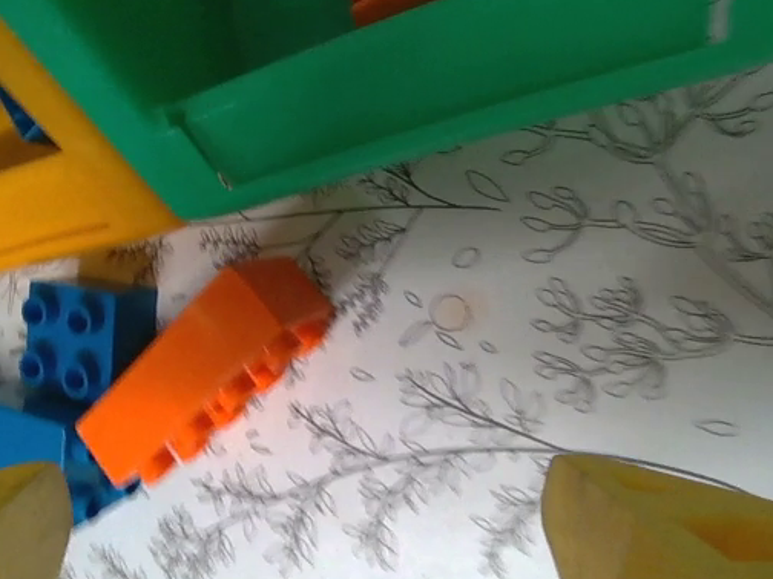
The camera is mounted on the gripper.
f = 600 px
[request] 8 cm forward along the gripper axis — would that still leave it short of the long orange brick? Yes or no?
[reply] No.
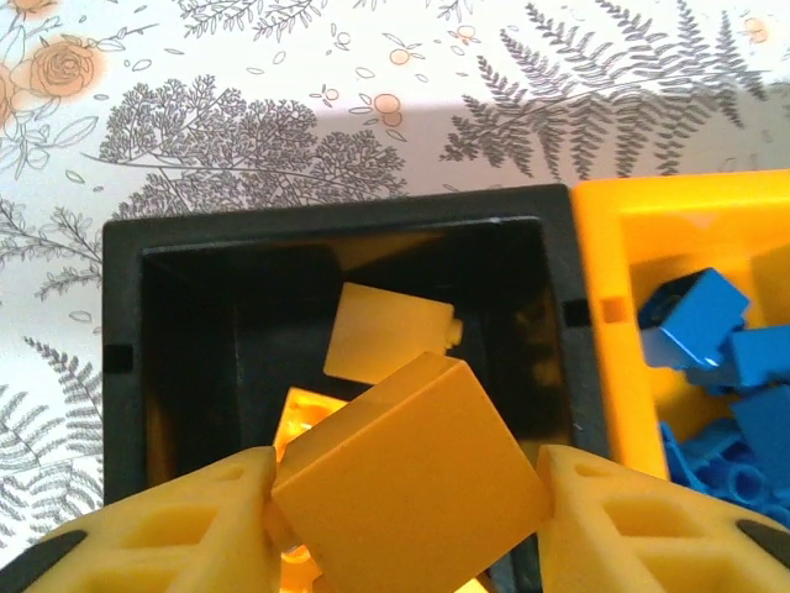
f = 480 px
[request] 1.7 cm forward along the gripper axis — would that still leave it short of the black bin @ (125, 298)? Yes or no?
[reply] Yes.
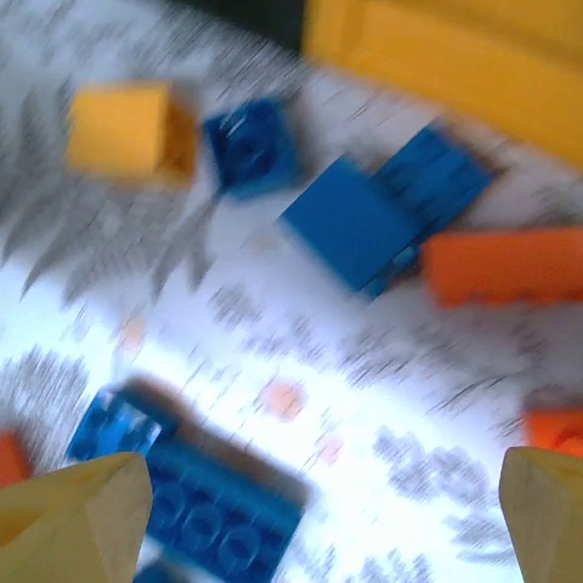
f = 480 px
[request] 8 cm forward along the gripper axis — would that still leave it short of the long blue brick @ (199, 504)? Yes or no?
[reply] No.
